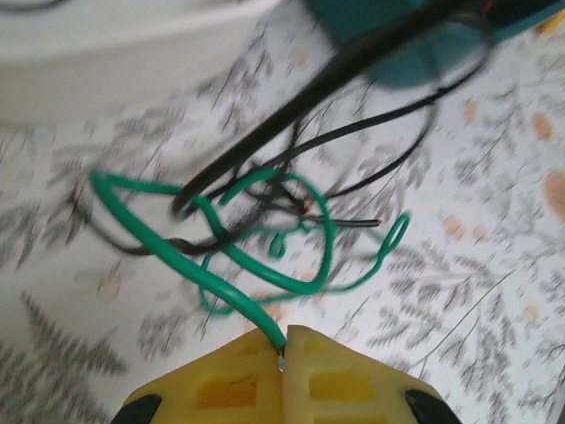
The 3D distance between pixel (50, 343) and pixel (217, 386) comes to 4 inches.
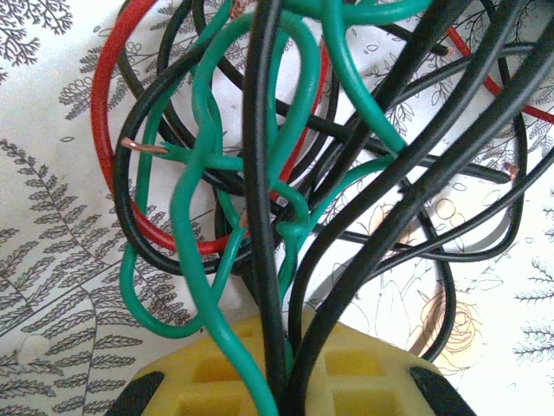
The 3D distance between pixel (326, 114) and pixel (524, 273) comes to 4 inches.
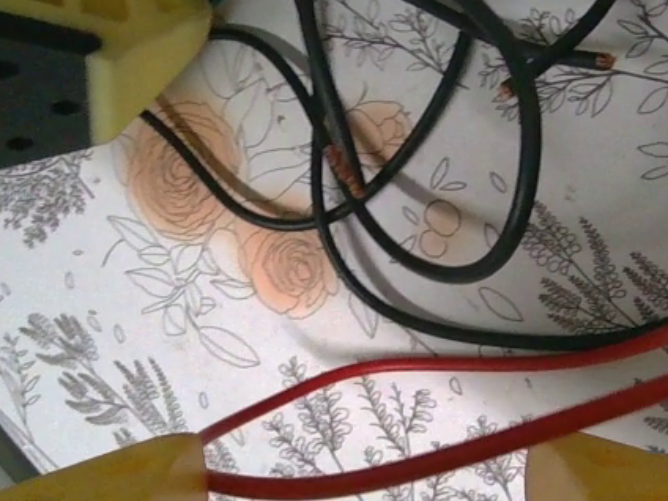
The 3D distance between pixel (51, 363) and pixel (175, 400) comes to 2 inches.
